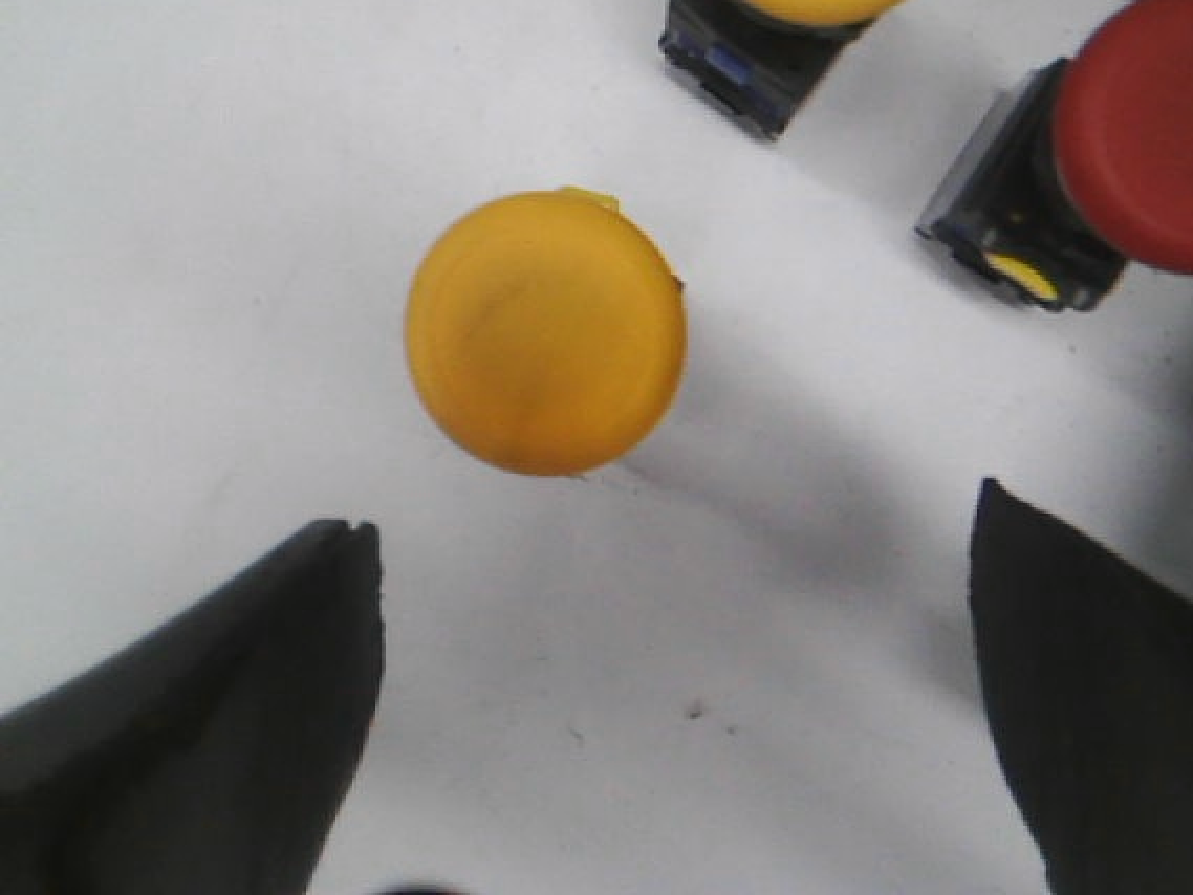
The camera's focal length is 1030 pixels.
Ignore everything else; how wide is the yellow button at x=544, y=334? 0.038 meters
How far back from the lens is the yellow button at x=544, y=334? 0.139 meters
